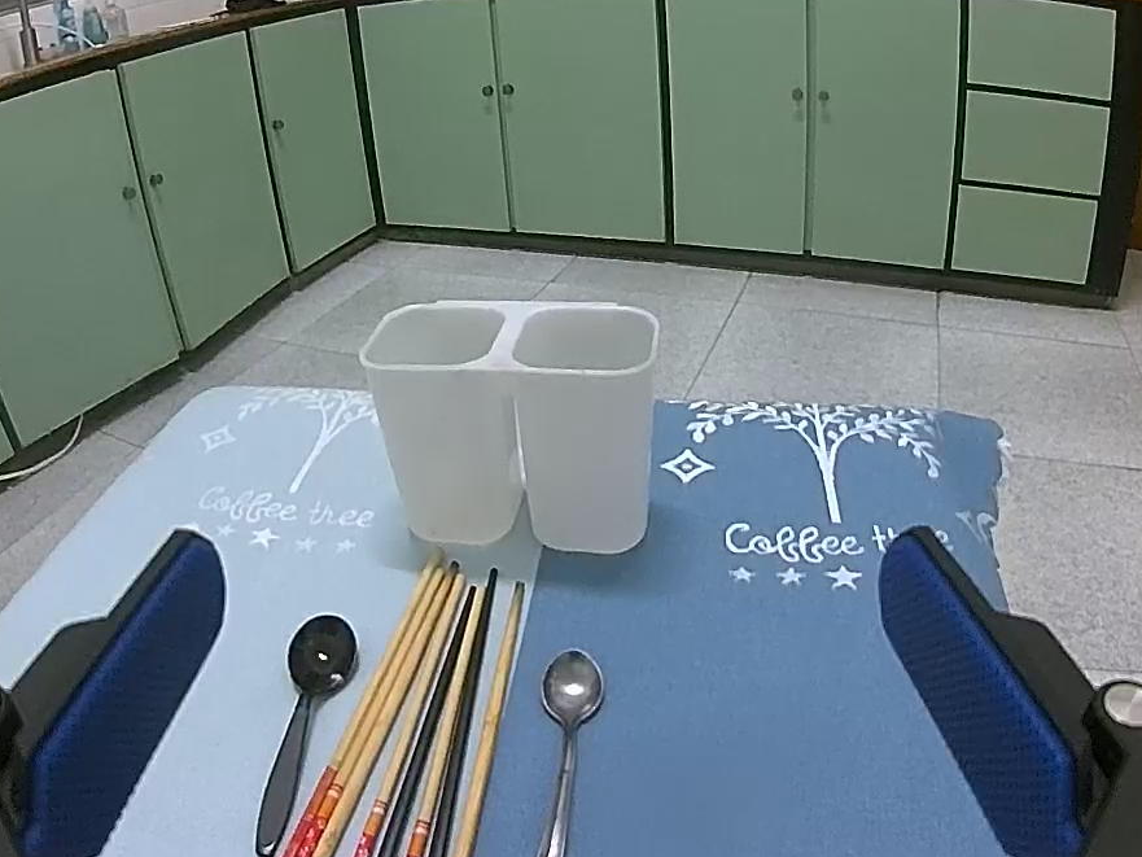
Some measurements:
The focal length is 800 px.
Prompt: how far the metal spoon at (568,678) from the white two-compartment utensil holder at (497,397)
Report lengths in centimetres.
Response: about 14.5 cm

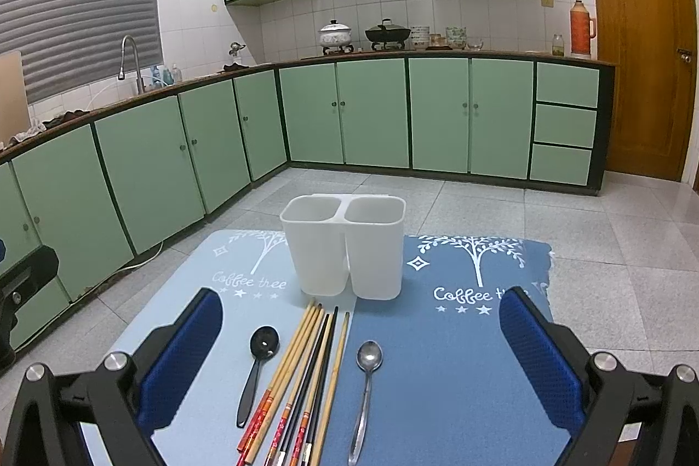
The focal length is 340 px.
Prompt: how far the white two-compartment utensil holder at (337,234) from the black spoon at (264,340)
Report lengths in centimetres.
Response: about 15.9 cm

